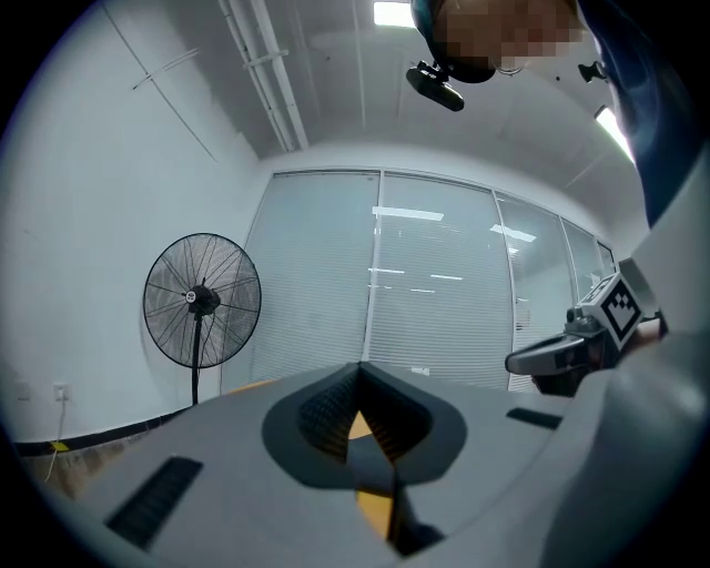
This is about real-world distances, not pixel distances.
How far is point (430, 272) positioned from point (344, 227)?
2.059 feet

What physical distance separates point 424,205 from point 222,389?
194.0cm

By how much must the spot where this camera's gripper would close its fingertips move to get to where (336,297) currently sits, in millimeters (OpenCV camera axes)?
(-115, 20, 878)

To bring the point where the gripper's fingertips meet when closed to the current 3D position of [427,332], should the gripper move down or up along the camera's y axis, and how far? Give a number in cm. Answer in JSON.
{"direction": "down", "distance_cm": 21.9}

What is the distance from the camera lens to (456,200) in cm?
108.1

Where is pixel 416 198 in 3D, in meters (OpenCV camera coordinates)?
(0.451, -0.641, 1.101)

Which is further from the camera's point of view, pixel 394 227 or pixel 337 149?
pixel 337 149

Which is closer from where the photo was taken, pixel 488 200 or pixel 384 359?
pixel 384 359

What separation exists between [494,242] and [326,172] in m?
1.393

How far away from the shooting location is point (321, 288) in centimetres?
100.4

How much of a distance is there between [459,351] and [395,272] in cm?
62.1

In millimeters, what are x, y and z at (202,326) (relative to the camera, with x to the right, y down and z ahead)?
(-813, 220, 700)

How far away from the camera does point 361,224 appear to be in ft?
3.542

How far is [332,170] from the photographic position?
3.868 ft

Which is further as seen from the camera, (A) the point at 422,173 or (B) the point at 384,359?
(A) the point at 422,173

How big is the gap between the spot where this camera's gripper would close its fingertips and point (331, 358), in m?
0.896

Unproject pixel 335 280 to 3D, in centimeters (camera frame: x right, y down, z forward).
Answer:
(-11.7, -3.4, 101.0)

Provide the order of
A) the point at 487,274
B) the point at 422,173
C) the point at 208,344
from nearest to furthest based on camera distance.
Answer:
the point at 208,344, the point at 487,274, the point at 422,173

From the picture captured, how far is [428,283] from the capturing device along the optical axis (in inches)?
38.19

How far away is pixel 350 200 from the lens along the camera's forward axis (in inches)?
44.35

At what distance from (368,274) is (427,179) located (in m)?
0.928

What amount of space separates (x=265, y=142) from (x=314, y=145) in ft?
1.742

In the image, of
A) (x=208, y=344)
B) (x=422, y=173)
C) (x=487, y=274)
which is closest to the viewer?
(x=208, y=344)

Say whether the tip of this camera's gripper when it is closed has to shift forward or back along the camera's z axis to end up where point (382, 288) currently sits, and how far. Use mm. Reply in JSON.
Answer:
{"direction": "forward", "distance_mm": 873}

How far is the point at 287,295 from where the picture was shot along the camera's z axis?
1.004 metres

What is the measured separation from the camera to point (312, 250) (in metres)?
1.059

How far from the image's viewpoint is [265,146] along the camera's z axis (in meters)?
1.262
